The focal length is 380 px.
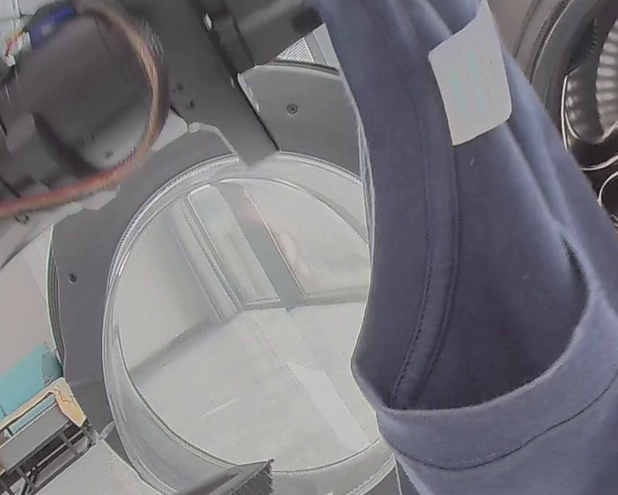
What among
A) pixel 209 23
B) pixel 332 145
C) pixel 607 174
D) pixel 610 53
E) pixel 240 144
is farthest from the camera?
pixel 607 174

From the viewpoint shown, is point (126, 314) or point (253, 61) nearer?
point (253, 61)

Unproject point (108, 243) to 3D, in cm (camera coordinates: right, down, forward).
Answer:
(-17.3, -0.5, 33.0)

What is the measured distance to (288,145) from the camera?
0.307 meters

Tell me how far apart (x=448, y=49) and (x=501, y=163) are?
0.124 feet

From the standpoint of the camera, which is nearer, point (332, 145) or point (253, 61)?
point (253, 61)

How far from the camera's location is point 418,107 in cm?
10.8

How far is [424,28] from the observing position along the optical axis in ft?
0.338

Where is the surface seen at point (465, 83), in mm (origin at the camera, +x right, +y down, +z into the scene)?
(43, -49, 100)

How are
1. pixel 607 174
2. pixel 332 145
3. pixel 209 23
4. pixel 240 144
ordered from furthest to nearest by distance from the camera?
pixel 607 174 > pixel 332 145 > pixel 240 144 > pixel 209 23

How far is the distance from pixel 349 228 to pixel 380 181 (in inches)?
7.29

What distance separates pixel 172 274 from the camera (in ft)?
1.041

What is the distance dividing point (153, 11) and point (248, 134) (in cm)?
5.5

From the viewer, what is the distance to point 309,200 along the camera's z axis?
30.4 centimetres

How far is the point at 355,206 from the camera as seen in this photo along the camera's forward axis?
0.984ft

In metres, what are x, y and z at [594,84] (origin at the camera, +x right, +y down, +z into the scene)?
(0.396, -0.255, 0.428)

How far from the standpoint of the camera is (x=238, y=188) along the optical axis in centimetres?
31.1

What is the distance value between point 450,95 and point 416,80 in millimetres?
12

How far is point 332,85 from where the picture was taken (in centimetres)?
29.9

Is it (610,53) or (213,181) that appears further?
(610,53)

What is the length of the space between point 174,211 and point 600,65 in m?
0.565

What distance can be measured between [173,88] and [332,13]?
0.052 metres

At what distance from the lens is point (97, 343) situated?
0.344m
